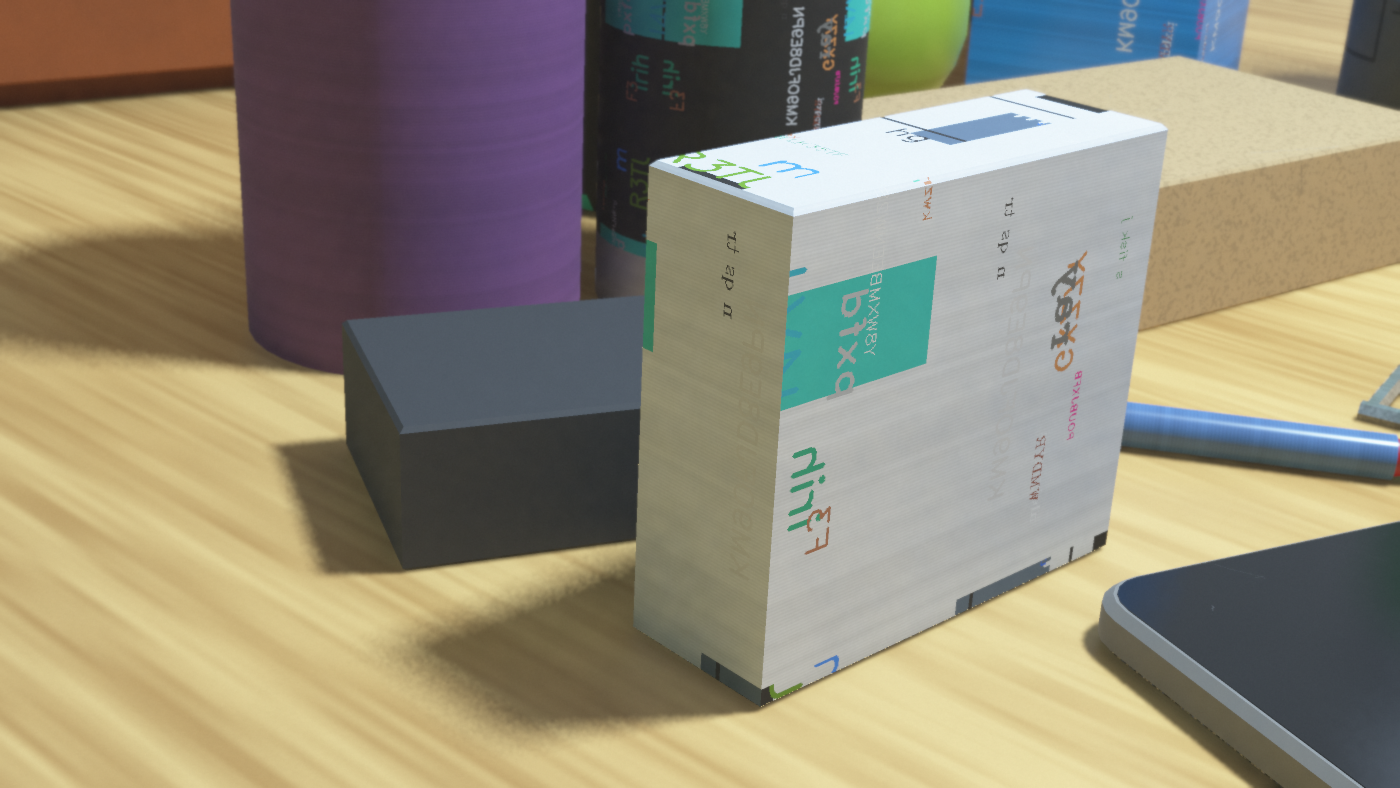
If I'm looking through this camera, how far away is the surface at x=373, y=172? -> 335 millimeters
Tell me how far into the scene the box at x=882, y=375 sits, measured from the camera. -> 241 millimeters
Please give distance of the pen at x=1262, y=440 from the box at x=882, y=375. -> 117 millimeters
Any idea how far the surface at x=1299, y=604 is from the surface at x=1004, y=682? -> 47 millimeters
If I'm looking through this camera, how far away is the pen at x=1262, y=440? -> 327 millimeters
